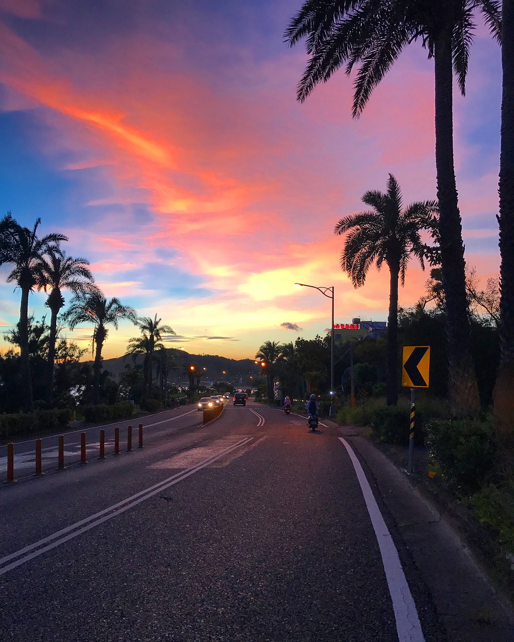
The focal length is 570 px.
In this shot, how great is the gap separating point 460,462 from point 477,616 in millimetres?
4215

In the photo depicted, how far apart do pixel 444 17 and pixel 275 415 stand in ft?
127

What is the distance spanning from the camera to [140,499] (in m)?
9.68

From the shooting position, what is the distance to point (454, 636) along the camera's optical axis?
4.31 meters

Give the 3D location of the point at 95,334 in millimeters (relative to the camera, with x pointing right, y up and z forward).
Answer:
(-13593, -1117, 47844)

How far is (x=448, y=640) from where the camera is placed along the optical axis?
14.0ft

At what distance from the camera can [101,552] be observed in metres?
6.52

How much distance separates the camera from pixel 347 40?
15.4m

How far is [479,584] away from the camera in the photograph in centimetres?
543

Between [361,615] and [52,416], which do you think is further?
[52,416]

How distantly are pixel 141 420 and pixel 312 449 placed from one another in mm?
26929

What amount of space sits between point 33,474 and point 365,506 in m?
8.13

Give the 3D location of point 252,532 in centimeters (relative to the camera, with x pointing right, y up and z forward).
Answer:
(-6, -274, 736)

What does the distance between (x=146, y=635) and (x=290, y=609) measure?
122 cm

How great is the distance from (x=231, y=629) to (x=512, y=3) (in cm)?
1151

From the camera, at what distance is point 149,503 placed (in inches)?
369

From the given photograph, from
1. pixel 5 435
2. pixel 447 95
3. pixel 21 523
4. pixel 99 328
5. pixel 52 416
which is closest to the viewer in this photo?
pixel 21 523

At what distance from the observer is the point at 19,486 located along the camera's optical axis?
11547mm

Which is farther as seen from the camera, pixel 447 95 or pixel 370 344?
pixel 370 344

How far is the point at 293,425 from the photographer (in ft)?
109

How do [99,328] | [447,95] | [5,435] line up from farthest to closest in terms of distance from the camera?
1. [99,328]
2. [5,435]
3. [447,95]

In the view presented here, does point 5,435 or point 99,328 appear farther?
point 99,328

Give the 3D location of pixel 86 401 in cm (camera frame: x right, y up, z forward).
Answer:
(-1776, -837, 5922)
